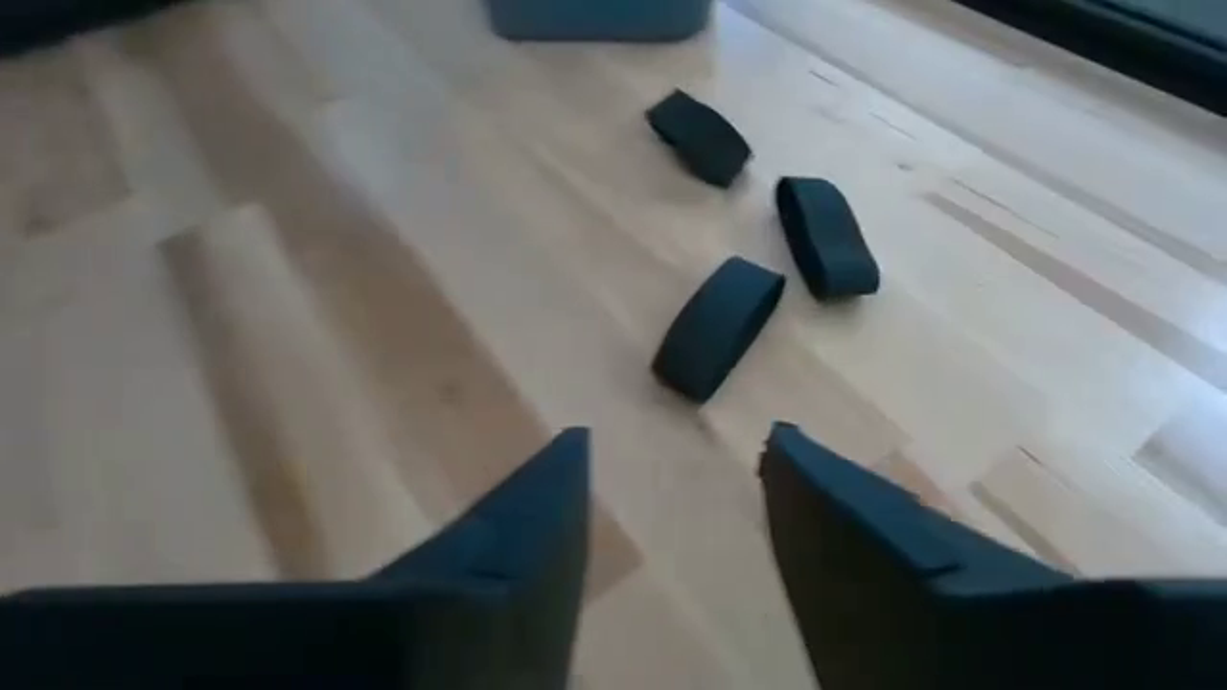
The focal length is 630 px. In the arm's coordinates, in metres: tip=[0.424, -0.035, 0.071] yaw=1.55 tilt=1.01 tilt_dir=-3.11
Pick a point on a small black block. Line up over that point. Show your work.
Small black block: pixel (710, 144)
Where the gripper would land: (686, 583)
Error right in the image ≈ 0.020 m
Error up in the image ≈ 0.167 m
Image right, in the arm's axes = (cos(yaw), sin(yaw)) = (cos(1.55), sin(1.55)) = (0.021, 1.000)
Image up, in the arm's axes = (-sin(yaw), cos(yaw)) = (-1.000, 0.021)
Move = error right × image right + error up × image up = 0.020 × (0.021, 1.000) + 0.167 × (-1.000, 0.021) = (-0.167, 0.024) m
New position = tip + move = (0.424, -0.035) + (-0.167, 0.024) = (0.257, -0.011) m
Distance to move = √((-0.167)² + 0.024²) = 0.169 m
Lined up before moving (within 0.02 m)? 0.169 ≥ 0.02, so no
